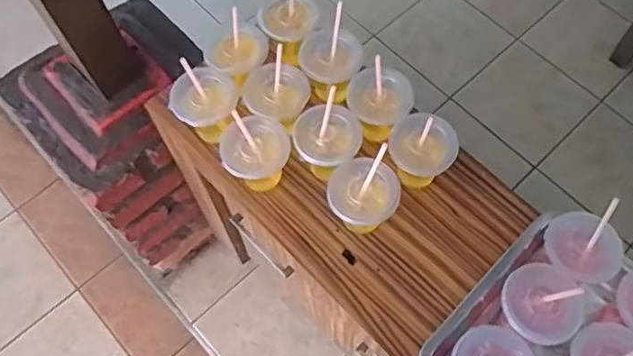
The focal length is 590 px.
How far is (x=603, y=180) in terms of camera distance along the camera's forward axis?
145.3cm

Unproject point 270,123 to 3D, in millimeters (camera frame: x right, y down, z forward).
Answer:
(-60, -74, 788)

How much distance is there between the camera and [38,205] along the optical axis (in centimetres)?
160.5

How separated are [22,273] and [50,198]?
204 millimetres

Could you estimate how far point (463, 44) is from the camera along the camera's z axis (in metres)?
1.656

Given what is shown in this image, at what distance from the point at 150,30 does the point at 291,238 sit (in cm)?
55.1

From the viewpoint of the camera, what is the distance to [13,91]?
1.078 meters

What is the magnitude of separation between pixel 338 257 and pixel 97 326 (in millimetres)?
899

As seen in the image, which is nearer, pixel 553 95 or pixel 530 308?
pixel 530 308

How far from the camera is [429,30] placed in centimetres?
169.2

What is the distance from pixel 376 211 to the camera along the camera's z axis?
2.447 ft

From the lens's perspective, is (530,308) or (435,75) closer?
(530,308)

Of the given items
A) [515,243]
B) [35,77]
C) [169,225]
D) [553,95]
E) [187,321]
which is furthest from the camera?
[553,95]

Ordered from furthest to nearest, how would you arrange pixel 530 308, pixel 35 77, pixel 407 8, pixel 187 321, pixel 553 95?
pixel 407 8 → pixel 553 95 → pixel 187 321 → pixel 35 77 → pixel 530 308

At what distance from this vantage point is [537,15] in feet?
5.503

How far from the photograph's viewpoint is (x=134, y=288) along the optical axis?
4.918 feet

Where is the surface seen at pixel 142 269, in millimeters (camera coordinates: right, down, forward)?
(-408, 215, 1417)

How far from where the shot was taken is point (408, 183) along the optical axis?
0.845 meters

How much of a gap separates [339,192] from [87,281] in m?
1.004

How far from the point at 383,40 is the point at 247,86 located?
937 mm

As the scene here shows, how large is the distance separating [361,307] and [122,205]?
0.514 metres

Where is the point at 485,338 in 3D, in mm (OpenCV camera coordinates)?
(191, 181, 655)

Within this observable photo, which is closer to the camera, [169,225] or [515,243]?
[515,243]
